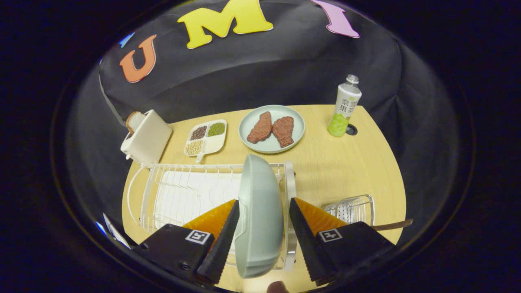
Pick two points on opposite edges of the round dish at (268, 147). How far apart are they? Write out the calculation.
Actual span ≈ 22.3 cm
Edge pixels: (238, 129), (304, 129)
Apparent span = 304 - 238 = 66 px
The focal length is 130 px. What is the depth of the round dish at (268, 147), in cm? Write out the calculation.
Depth = focal length · actual span / apparent span = 130 · 22.3 / 66 = 43.9 cm
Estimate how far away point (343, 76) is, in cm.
44.3
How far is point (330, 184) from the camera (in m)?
0.299
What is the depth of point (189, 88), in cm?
47.8
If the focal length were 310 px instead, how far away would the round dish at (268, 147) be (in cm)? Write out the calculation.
Depth = focal length · actual span / apparent span = 310 · 22.3 / 66 = 104.7 cm
